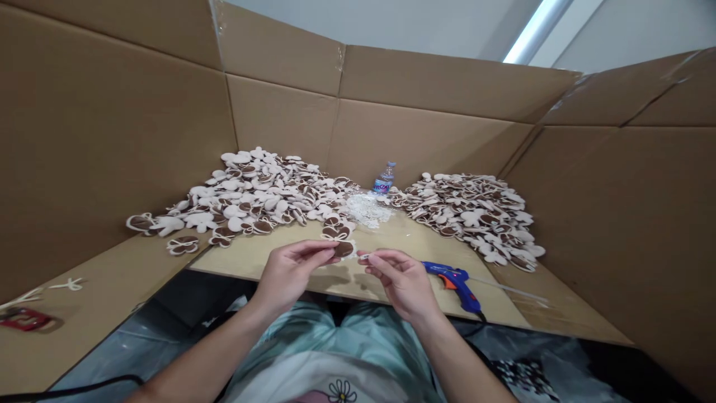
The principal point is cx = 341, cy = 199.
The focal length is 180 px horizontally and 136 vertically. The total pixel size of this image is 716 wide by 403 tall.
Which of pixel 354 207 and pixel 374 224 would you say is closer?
pixel 374 224

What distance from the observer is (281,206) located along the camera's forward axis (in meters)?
0.479

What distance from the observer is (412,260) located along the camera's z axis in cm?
27.0

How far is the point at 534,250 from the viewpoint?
1.629 feet

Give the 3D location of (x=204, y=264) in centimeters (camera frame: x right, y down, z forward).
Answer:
(-26.9, 16.9, 34.5)

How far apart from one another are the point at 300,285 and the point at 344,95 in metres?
0.777

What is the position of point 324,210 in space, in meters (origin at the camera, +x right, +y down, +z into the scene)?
(-0.052, 0.044, 0.544)

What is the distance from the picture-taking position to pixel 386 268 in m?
0.247

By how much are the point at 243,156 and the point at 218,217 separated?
31.2cm

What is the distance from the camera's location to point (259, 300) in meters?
0.194

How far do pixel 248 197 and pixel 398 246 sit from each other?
474 mm

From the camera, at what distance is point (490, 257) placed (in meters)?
0.464

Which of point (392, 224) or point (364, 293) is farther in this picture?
point (392, 224)

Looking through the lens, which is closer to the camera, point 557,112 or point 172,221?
point 172,221

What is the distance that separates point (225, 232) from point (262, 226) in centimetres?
7.8

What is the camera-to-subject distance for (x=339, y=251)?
246 millimetres

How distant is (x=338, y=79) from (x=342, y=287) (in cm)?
82.3

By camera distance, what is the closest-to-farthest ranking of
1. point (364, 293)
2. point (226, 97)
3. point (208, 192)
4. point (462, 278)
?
point (364, 293) < point (462, 278) < point (208, 192) < point (226, 97)

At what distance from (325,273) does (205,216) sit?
1.090ft

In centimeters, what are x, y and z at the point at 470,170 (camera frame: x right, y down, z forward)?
(54.7, -16.2, 74.4)

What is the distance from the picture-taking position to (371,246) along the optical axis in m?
0.461

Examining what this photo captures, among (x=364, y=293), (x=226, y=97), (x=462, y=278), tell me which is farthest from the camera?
(x=226, y=97)

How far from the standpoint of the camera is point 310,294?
50.0cm
